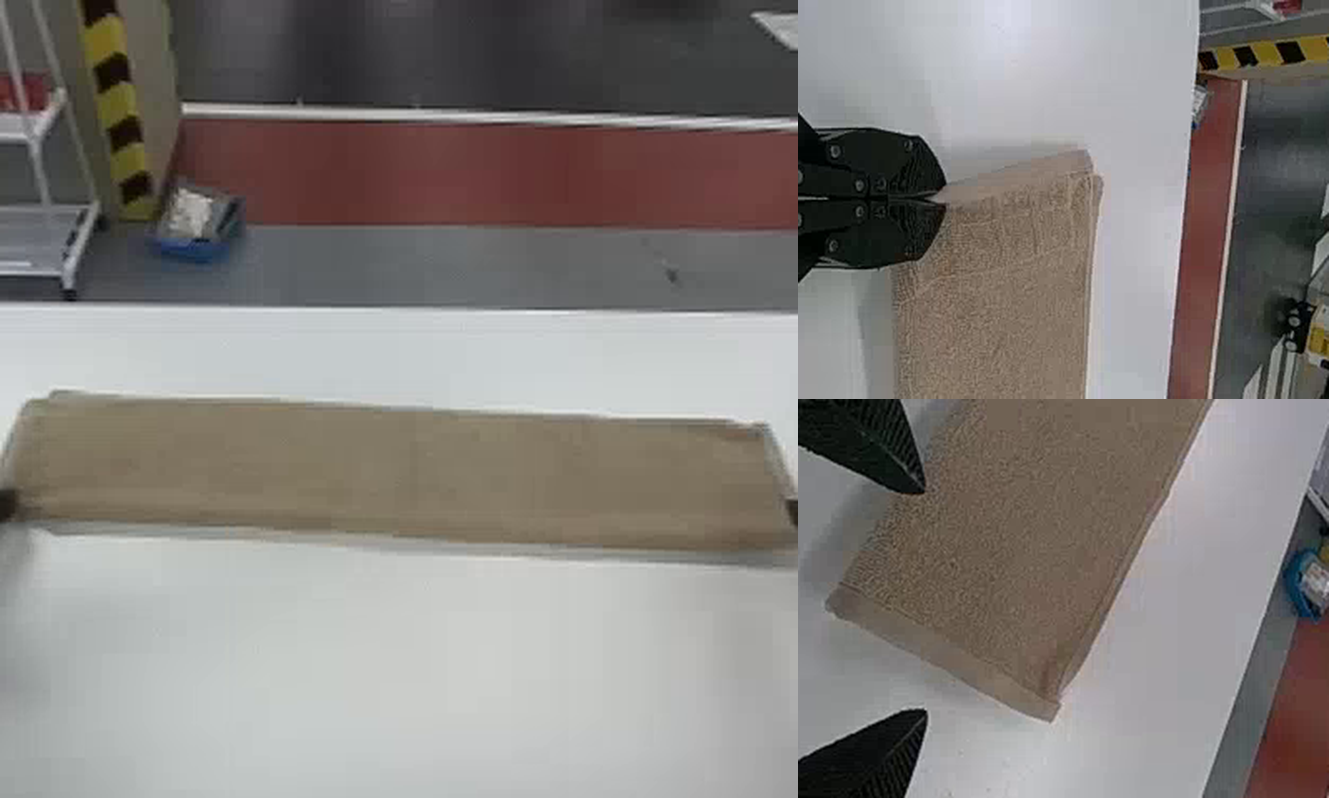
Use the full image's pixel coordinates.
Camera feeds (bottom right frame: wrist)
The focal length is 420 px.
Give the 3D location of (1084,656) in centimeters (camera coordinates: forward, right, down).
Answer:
(31.4, 1.7, 4.3)

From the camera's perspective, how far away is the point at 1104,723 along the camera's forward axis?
1.108 feet

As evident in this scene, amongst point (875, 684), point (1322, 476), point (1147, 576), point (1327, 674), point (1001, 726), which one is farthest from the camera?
point (1327, 674)

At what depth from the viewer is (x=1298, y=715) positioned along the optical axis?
2.075 metres

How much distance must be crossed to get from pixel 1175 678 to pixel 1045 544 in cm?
18.1

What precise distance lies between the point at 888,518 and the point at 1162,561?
220 mm

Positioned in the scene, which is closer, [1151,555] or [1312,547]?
[1151,555]

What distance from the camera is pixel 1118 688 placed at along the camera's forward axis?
1.126 ft

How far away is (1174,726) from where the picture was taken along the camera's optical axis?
381 millimetres

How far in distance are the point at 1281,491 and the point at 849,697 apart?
0.453 m

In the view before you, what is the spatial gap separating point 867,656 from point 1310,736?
2.491 meters

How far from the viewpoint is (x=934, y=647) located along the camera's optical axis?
0.819 feet

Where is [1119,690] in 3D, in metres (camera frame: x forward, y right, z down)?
(0.345, 0.047, 0.075)

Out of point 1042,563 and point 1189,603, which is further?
point 1189,603

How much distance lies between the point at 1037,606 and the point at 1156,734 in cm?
17.2

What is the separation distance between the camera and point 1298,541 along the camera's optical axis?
1951mm

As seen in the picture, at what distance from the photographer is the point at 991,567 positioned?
27.3 cm

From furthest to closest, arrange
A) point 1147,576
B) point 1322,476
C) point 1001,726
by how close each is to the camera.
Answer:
point 1322,476 → point 1147,576 → point 1001,726

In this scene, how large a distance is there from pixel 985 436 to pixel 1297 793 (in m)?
2.512

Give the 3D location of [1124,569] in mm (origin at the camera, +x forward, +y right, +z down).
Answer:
(330, 48, -23)

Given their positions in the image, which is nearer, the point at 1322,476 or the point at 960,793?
the point at 960,793

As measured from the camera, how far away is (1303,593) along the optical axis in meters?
1.871

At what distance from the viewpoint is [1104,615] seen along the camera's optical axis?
322 mm
